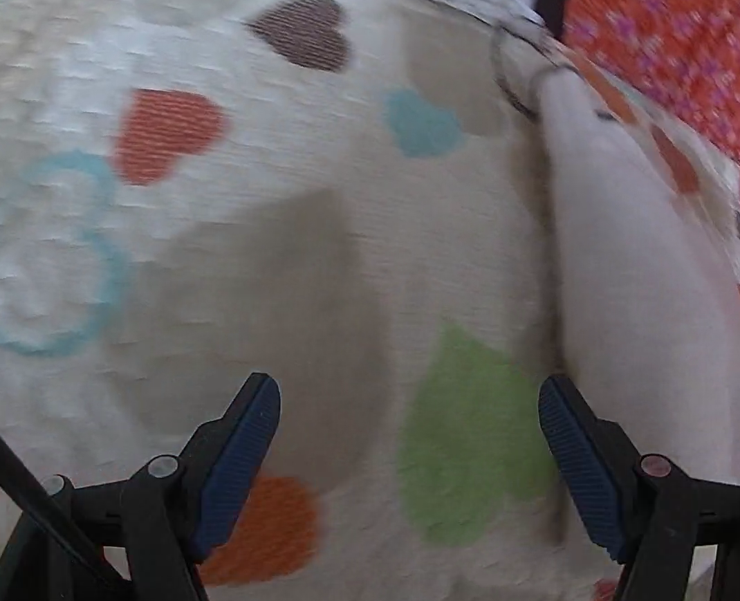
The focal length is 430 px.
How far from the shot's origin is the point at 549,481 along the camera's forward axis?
17.3 centimetres

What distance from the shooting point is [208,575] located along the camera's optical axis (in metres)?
0.118

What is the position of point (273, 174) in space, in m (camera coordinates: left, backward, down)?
(0.046, -0.189, -0.058)

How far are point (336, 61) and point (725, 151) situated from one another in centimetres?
62.2

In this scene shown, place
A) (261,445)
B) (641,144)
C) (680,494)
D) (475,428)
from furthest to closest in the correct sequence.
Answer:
(641,144) → (475,428) → (261,445) → (680,494)

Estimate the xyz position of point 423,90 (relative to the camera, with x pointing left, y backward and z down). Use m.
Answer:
(-0.032, -0.244, -0.132)

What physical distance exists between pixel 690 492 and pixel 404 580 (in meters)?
0.118

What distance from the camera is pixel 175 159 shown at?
0.174 metres

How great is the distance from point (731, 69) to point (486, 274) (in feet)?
1.679

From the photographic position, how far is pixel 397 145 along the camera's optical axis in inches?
8.66

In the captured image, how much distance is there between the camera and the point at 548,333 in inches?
8.02

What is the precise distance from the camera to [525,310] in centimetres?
20.4

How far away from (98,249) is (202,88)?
0.335ft

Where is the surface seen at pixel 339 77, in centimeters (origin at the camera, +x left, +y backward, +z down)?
(2.0, -22.6, -13.0)

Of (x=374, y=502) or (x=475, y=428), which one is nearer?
(x=374, y=502)

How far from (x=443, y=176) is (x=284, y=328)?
12.2 cm

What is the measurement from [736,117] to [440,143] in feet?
1.774

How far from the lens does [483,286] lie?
201mm

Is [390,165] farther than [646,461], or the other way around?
[390,165]

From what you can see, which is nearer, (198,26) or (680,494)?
(680,494)

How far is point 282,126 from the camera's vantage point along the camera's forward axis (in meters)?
0.200

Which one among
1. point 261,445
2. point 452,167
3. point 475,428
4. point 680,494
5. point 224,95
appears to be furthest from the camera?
point 452,167

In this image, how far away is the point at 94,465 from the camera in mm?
119
